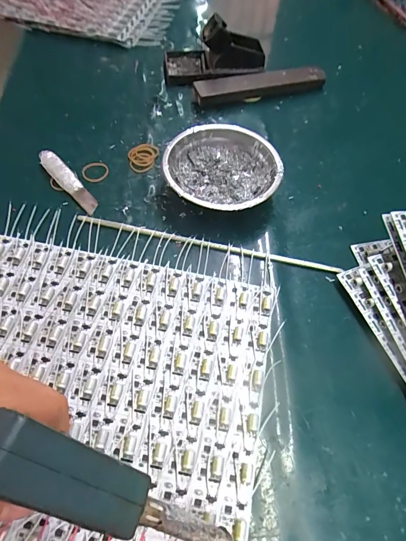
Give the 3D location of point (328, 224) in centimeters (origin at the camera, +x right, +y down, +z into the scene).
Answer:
(14.2, -5.2, 37.5)

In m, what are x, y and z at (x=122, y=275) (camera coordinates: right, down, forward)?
(-0.079, 0.005, 0.326)

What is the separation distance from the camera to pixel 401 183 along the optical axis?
40.3 cm

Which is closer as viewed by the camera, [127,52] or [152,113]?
[152,113]

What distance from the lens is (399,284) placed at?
298 mm

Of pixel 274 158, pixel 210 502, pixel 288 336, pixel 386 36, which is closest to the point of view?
pixel 210 502

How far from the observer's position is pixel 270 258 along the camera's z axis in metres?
0.34

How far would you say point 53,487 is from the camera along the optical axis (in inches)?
5.08

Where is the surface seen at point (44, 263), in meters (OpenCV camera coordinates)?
(-0.157, -0.007, 0.328)

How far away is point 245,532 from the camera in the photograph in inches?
9.02

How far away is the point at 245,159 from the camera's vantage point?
1.311 ft

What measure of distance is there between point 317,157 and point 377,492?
0.36 m

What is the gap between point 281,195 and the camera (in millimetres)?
391

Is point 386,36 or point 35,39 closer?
point 35,39

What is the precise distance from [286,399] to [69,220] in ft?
0.92

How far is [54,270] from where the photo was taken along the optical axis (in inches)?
12.87

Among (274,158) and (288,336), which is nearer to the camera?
(288,336)

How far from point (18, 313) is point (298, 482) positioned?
27.5cm

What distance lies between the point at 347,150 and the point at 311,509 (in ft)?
1.31

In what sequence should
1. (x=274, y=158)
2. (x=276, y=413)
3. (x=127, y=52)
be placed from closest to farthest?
(x=276, y=413) < (x=274, y=158) < (x=127, y=52)

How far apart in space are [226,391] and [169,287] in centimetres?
10.9

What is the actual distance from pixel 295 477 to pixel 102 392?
165 millimetres

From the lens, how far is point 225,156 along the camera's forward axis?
1.338 ft
